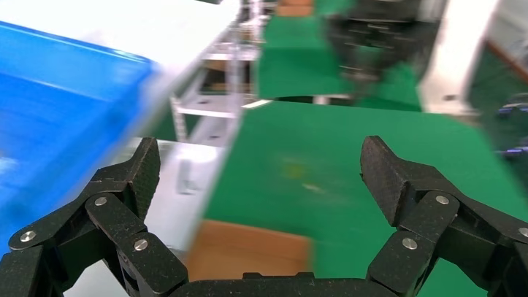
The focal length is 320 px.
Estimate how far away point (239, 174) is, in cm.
69.3
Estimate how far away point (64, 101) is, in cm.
38.3
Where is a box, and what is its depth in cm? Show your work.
Location: (235, 249)
Edges: (191, 251), (310, 245)
Size in pixels = √((310 - 191)² + (251 - 245)²) = 119 px
True size ≈ 19.7 cm
Depth = focal length · true size / size in pixels = 320 · 19.7 / 119 = 53.0 cm
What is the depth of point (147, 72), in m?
0.355
